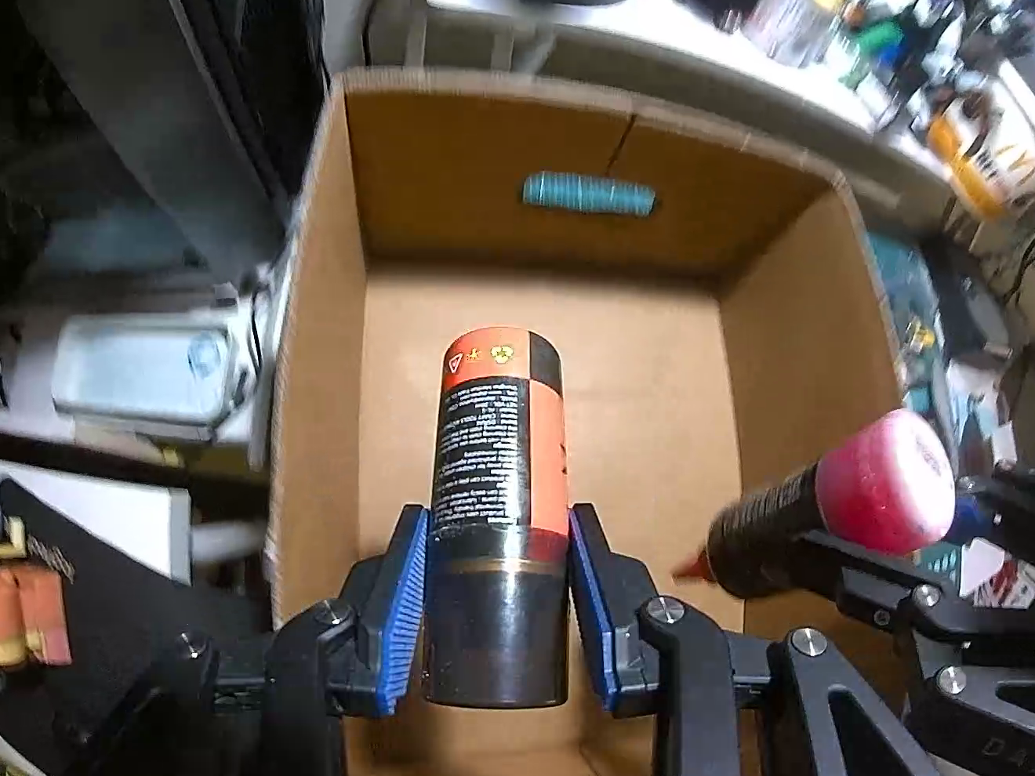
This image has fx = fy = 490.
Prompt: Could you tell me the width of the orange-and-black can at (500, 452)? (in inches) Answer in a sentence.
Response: In reality, the orange-and-black can at (500, 452) is 1.2 in wide.

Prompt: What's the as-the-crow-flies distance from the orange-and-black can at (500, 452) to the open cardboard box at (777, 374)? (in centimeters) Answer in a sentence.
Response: The orange-and-black can at (500, 452) and the open cardboard box at (777, 374) are 24.8 cm apart.

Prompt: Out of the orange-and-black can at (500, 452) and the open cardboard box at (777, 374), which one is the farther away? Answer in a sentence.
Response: Given the orange-and-black can at (500, 452) and the open cardboard box at (777, 374), the farther one from the lens is the open cardboard box.

